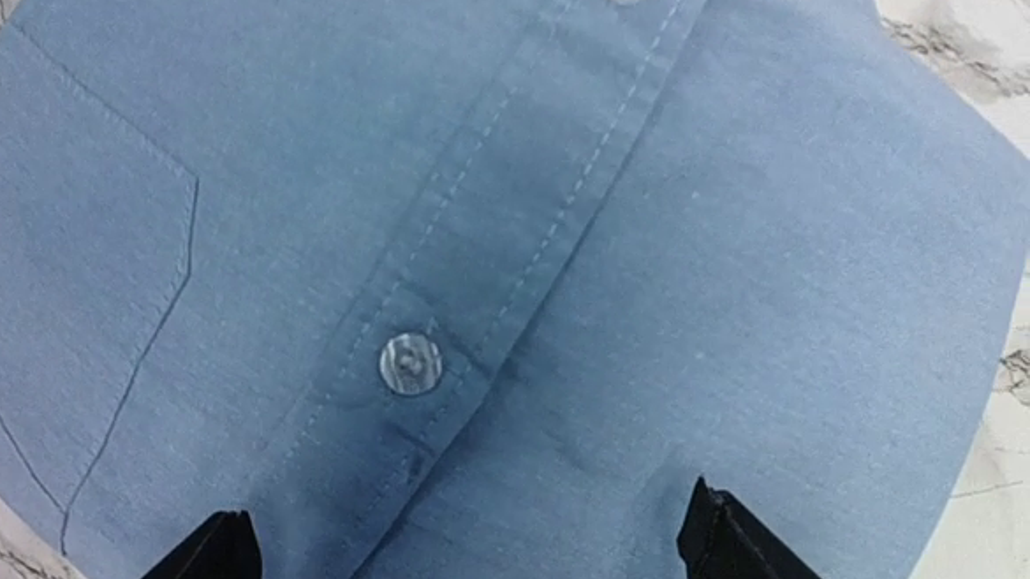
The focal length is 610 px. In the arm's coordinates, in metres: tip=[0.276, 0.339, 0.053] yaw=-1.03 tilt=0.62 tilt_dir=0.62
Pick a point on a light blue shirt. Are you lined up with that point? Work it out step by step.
Light blue shirt: at (162, 324)
Spot straight below the gripper: (466, 496)
Gap right in the image ≈ -0.072 m
Gap up in the image ≈ 0.038 m
Image right, in the arm's axes = (cos(yaw), sin(yaw)) = (cos(-1.03), sin(-1.03)) = (0.515, -0.857)
Image up, in the arm's axes = (-sin(yaw), cos(yaw)) = (0.857, 0.515)
Move = gap right × image right + gap up × image up = -0.072 × (0.515, -0.857) + 0.038 × (0.857, 0.515) = (-0.005, 0.081) m
Goal = tip + move = (0.276, 0.339) + (-0.005, 0.081) = (0.271, 0.420) m
Distance to move = √((-0.005)² + 0.081²) = 0.081 m
Lined up (within 0.02 m)? 0.081 ≥ 0.02, so no
